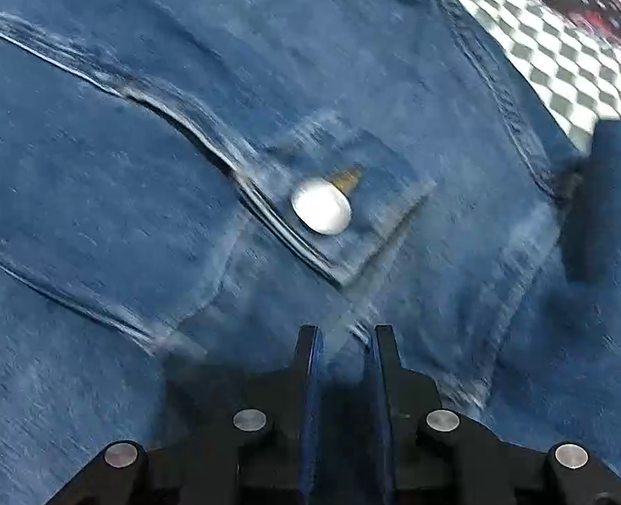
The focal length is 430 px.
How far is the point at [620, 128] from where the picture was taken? Roughly 12.6 cm.
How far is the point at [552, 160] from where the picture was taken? Roughly 17.0 cm.
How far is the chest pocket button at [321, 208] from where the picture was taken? Roughly 13.5 cm.
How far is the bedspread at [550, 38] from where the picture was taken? Roughly 21.4 cm.
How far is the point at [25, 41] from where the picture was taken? Roughly 15.7 cm.
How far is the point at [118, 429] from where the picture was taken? Roughly 10.5 cm.
